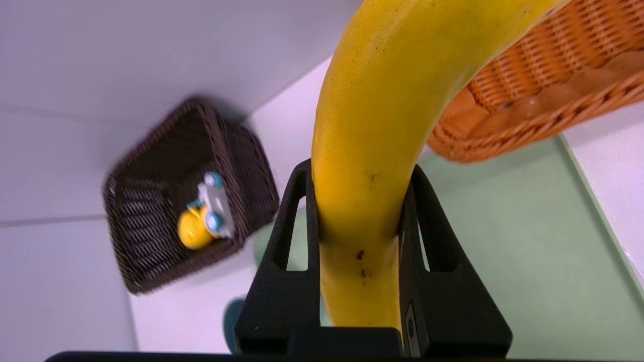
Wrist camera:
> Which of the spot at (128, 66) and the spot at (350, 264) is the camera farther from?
spot at (128, 66)
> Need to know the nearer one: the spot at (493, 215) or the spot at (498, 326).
spot at (498, 326)
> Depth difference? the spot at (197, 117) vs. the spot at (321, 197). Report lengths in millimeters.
316
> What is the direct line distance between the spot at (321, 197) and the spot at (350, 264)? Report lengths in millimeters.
25
